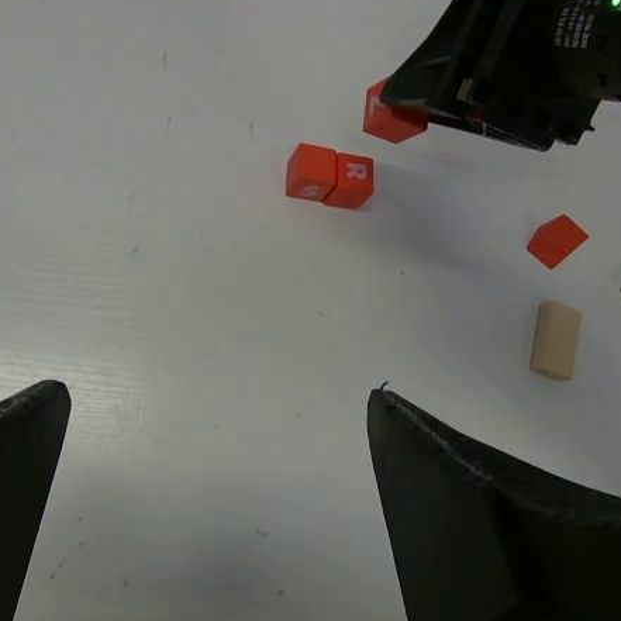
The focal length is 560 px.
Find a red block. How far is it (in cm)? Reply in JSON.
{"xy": [392, 123], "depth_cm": 34.1}
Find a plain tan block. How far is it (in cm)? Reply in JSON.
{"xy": [554, 355], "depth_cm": 43.5}
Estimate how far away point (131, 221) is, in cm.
39.1
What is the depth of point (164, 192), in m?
0.40
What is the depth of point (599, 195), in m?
0.49
